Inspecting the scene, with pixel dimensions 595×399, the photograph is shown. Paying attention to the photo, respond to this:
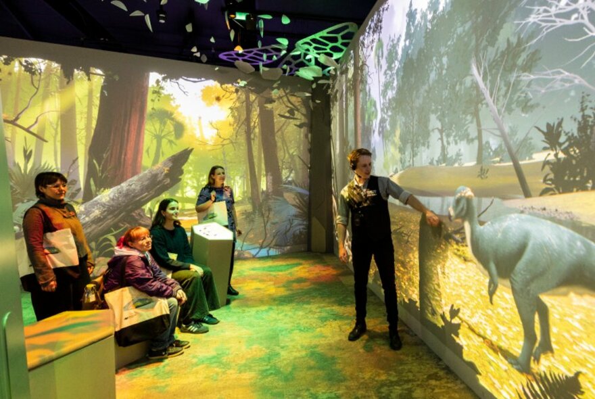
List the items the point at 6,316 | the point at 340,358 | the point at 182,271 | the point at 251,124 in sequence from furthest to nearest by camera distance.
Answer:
the point at 251,124 > the point at 182,271 > the point at 340,358 > the point at 6,316

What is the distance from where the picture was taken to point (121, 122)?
527 centimetres

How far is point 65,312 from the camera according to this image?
214 cm

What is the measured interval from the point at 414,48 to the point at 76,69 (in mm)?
4555

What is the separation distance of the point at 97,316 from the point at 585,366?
2.34 meters

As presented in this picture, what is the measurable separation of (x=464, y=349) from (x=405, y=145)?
1572 mm

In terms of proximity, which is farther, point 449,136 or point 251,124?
point 251,124

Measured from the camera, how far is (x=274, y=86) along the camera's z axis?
5.93 m

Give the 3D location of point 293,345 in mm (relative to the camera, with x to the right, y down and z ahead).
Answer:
(-35, 1150, 2809)

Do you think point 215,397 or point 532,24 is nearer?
point 532,24

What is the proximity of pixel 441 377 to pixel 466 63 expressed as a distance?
6.36 feet

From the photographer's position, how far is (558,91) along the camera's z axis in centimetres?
137

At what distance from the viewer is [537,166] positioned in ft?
4.91

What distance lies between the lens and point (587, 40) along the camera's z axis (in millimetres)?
1230

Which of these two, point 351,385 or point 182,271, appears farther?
point 182,271

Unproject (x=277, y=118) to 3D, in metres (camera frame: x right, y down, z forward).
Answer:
(-0.34, -1.36, 6.02)

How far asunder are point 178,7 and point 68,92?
193cm

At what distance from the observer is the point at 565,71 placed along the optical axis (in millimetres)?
1333

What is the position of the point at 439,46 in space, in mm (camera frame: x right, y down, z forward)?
(928, -998, 2330)

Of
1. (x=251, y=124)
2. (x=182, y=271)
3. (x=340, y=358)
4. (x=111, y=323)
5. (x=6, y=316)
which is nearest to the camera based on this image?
(x=6, y=316)

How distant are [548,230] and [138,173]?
5.29 meters

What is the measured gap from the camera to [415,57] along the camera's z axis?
106 inches

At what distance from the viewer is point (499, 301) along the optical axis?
70.8 inches
